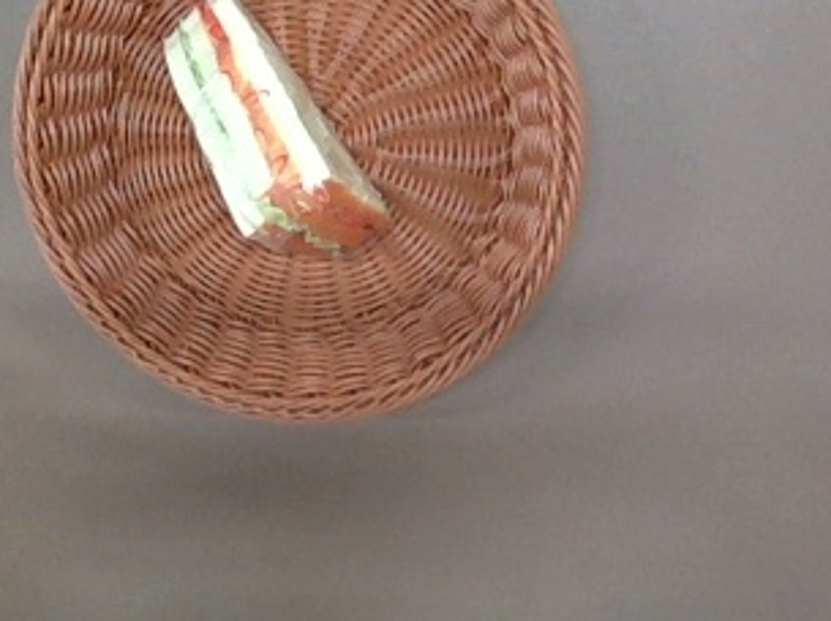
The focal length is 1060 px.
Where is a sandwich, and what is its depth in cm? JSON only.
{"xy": [268, 118], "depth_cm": 49.0}
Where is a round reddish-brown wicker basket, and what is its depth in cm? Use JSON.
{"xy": [440, 9], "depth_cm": 56.1}
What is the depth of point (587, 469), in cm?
63.8
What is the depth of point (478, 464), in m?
0.64
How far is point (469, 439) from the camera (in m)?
0.64
